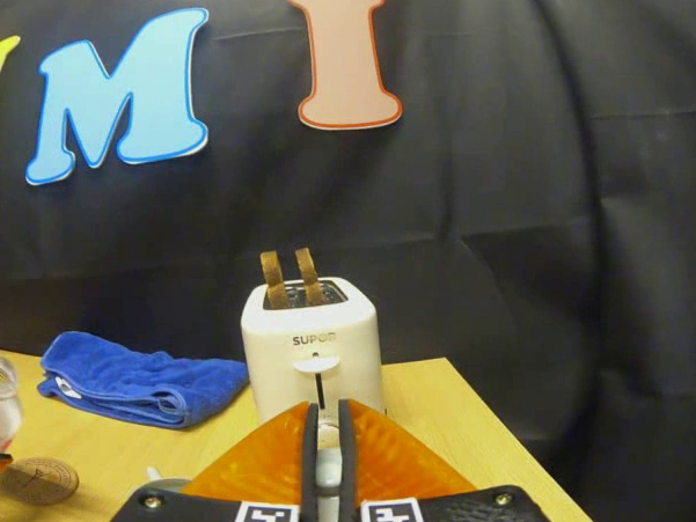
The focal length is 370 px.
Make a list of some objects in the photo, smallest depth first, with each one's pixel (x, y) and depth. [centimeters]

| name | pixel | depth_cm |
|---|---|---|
| white toaster | [325, 353] | 29.1 |
| blue towel | [89, 373] | 43.9 |
| colorful letter cutout | [153, 74] | 48.9 |

